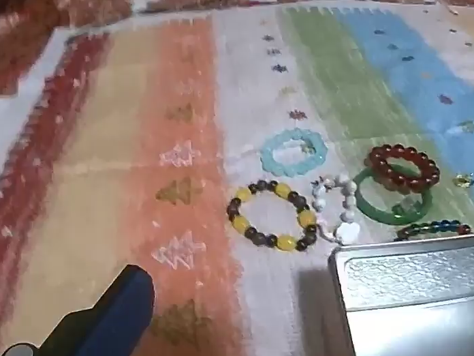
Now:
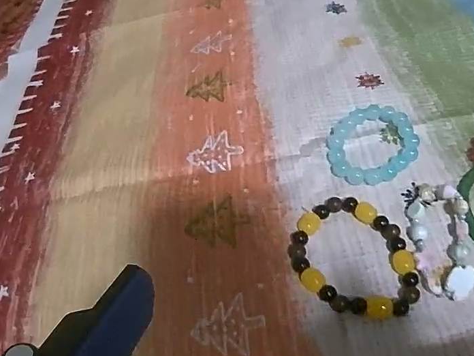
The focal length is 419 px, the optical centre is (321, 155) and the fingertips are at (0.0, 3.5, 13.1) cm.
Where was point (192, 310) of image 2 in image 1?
[154, 242]
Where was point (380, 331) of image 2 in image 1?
[286, 257]
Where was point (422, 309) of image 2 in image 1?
[317, 246]
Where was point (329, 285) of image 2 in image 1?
[252, 227]
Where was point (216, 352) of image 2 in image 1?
[169, 265]
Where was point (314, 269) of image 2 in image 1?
[243, 218]
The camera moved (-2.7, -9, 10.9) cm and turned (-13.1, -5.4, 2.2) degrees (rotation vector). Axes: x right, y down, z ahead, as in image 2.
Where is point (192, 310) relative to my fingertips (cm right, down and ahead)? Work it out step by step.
Match in image 1: (154, 242)
Lens distortion: noticeable, but triangulation still works here
With the camera's turn undone = (154, 242) rotated by (13.1, 5.4, -2.2) degrees = (203, 149)
Disparity in y = 149 - 310 = -161 px
Pixels from centre = 149 - 155 = -6 px
Depth = (focal length * move down - pixels from centre * move ahead) / disparity = (419 * (-9) - (-6) * 10.9) / (-161) = (-3771 - (-65.4)) / (-161) = -3705.6 / (-161) = 23.0 cm
Right of the camera: about -7.7 cm
Down from the camera: about 9.3 cm
From the fingertips = (right, down, depth) - fingertips = (-7.7, 9.3, 23.0) - (0.0, 3.5, 13.1) = (-7.7, 5.8, 9.9) cm
If I closed now, would that point be between the fingertips? no
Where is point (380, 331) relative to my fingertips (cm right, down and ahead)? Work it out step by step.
Match in image 1: (286, 257)
Lens distortion: noticeable, but triangulation still works here
With the camera's turn undone = (286, 257) rotated by (13.1, 5.4, -2.2) degrees = (328, 160)
Disparity in y = 160 - 331 = -171 px
Pixels from centre = 160 - 155 = 5 px
Depth = (focal length * move down - pixels from centre * move ahead) / disparity = (419 * (-9) - 5 * 10.9) / (-171) = (-3771 - 54.5) / (-171) = -3825.5 / (-171) = 22.4 cm
Right of the camera: about 3.4 cm
Down from the camera: about 10.0 cm
From the fingertips = (right, down, depth) - fingertips = (3.4, 10.0, 22.4) - (0.0, 3.5, 13.1) = (3.4, 6.5, 9.3) cm
If I closed now, would that point be between the fingertips? no
